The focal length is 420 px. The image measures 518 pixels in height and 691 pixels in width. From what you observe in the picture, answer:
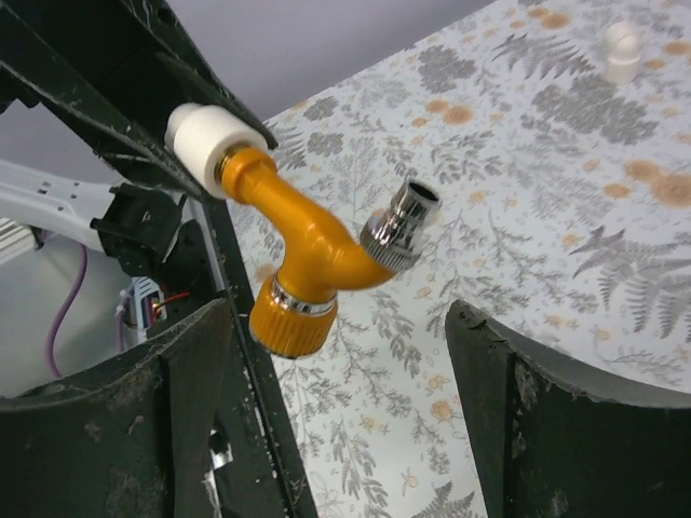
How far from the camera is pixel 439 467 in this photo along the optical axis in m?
0.361

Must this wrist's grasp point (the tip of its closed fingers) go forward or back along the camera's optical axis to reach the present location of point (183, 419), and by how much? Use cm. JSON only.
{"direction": "back", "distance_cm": 4.4}

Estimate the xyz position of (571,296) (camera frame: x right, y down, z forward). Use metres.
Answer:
(0.221, 0.035, 0.407)

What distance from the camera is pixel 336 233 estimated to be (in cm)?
16.9

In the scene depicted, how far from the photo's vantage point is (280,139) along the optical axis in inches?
27.05

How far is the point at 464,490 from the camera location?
1.135 ft

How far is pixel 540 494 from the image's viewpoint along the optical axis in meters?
0.083

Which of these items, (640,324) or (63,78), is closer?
(63,78)

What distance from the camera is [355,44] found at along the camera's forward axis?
0.761 m

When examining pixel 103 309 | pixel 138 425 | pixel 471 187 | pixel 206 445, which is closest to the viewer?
pixel 138 425

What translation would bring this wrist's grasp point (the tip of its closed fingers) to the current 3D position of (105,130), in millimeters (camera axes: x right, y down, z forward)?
(-112, -80, 51)

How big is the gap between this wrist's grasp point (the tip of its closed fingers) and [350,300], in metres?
0.332

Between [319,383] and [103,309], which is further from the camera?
[103,309]

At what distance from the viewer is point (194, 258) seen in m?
0.556

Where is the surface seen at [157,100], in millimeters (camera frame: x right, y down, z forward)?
(-99, -85, 222)

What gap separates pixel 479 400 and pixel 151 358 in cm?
8.5

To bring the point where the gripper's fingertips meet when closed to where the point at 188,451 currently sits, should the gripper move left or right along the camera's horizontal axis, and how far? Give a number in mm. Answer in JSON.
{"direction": "left", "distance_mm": 38}

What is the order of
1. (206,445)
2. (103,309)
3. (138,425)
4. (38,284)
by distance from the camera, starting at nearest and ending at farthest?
(138,425)
(206,445)
(103,309)
(38,284)

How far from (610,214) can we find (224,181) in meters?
0.418

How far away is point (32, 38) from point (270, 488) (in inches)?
14.89

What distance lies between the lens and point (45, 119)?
2.141ft

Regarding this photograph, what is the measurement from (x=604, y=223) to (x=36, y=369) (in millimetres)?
723

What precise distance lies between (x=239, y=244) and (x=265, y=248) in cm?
4.5

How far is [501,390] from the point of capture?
0.101 m

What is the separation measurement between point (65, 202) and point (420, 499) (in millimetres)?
452

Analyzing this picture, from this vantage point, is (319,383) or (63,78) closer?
(63,78)

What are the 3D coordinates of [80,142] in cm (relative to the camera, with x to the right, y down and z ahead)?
(-43.9, -19.6, 69.8)
